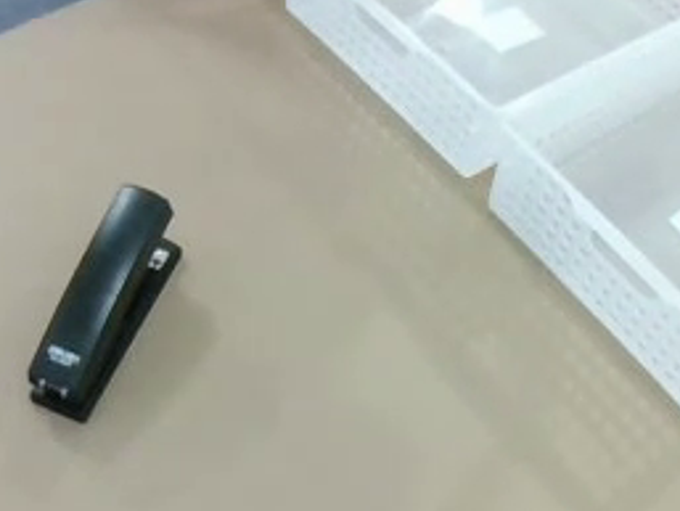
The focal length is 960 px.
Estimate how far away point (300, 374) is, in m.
0.51
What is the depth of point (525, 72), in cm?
65.4
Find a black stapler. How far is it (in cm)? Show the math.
Pixel: (125, 266)
Edges: (48, 406), (162, 200)
Apparent size = √((162 − 48)² + (406 − 200)²) = 235 px
Physical size ≈ 11.9 cm
Depth = focal length × physical size / apparent size = 960 × 11.9 / 235 = 48.6 cm
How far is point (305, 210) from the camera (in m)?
0.57
